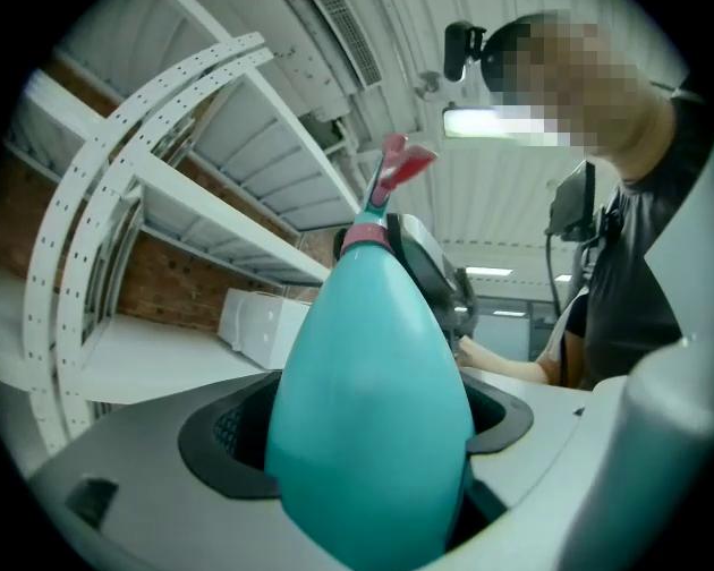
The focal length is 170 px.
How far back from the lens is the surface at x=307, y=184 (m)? 0.772 m.
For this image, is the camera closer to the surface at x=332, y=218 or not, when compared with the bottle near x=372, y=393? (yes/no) No.
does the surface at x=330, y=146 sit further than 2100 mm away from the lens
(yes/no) No.
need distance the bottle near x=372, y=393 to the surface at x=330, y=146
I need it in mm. 1616 mm.
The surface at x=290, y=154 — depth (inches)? 23.7 in.
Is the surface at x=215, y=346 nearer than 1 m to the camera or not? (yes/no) Yes.
